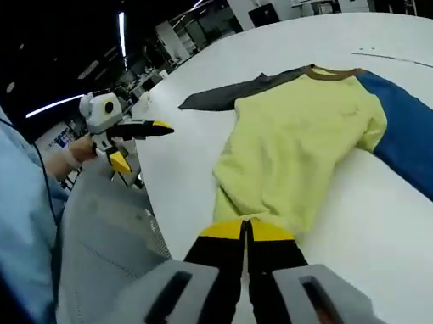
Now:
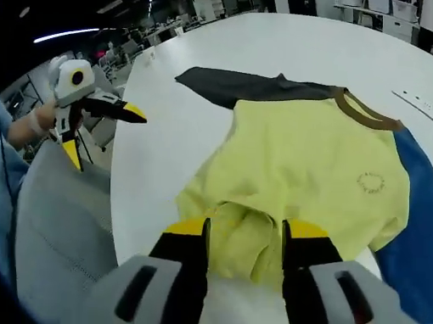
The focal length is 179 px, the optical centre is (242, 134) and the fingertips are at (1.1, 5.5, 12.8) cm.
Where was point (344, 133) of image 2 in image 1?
[319, 90]
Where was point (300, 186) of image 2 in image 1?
[298, 129]
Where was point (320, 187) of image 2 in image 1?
[311, 123]
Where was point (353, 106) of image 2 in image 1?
[320, 72]
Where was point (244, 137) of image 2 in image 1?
[248, 118]
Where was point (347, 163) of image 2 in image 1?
[326, 105]
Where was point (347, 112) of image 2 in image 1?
[317, 78]
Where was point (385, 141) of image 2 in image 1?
[351, 83]
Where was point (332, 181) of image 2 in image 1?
[320, 118]
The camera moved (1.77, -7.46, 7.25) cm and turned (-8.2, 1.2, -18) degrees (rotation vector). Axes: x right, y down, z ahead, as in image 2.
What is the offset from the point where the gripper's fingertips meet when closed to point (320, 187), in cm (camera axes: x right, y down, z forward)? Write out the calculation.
Same point in image 1: (311, 123)
Lens distortion: significant, but it mostly cancels in the depth
Corrected for the turn = (311, 123) rotated by (8.2, -1.2, 18) degrees = (311, 119)
Parallax in y = 119 - 187 = -68 px
Pixels from centre = 119 - 134 = -15 px
Depth = (focal length * move down - pixels from centre * move ahead) / parallax = (179 * (-7.46) - (-15) * 7.25) / (-68) = (-1335.34 - (-108.75)) / (-68) = -1226.59 / (-68) = 18.0 cm
Right of the camera ~ 8.7 cm
Down from the camera ~ 5.8 cm
From the fingertips = (right, down, depth) - fingertips = (8.7, 5.8, 18.0) - (1.1, 5.5, 12.8) = (7.6, 0.3, 5.2) cm
Would the fingertips close on that exact spot? no
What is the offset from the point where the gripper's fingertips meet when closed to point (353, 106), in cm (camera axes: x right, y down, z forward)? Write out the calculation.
Same point in image 1: (320, 72)
Lens distortion: significant, but it mostly cancels in the depth
Corrected for the turn = (320, 72) rotated by (8.2, -1.2, 18) degrees = (339, 71)
Parallax in y = 71 - 106 = -35 px
Pixels from centre = 71 - 134 = -63 px
Depth = (focal length * move down - pixels from centre * move ahead) / parallax = (179 * (-7.46) - (-63) * 7.25) / (-35) = (-1335.34 - (-456.75)) / (-35) = -878.59 / (-35) = 25.1 cm
Right of the camera ~ 18.2 cm
Down from the camera ~ -4.7 cm
From the fingertips = (right, down, depth) - fingertips = (18.2, -4.7, 25.1) - (1.1, 5.5, 12.8) = (17.1, -10.2, 12.3) cm
Would the fingertips close on that exact spot? no
